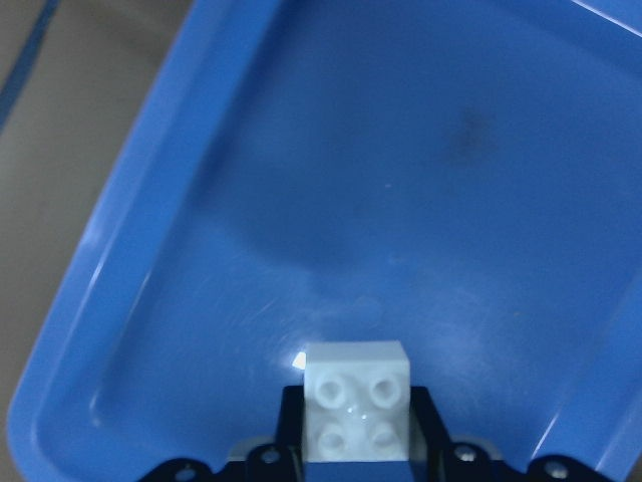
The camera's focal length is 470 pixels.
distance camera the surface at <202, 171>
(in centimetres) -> 21.1cm
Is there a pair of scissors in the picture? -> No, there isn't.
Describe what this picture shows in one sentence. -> A dark gripper holds a pale block with round studs above a blue tray.
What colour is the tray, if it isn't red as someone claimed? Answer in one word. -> Blue
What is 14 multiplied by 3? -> It's 42.
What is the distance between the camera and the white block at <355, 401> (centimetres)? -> 14.7cm
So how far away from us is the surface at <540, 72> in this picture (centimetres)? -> 20.2cm
